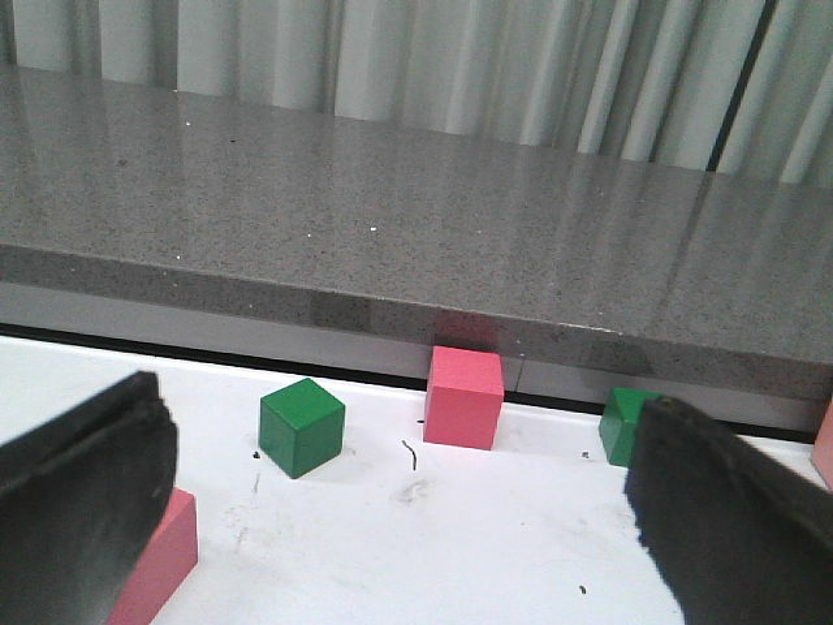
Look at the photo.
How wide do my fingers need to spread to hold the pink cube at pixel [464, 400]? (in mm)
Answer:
approx. 62 millimetres
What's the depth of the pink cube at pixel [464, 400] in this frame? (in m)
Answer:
approx. 0.523 metres
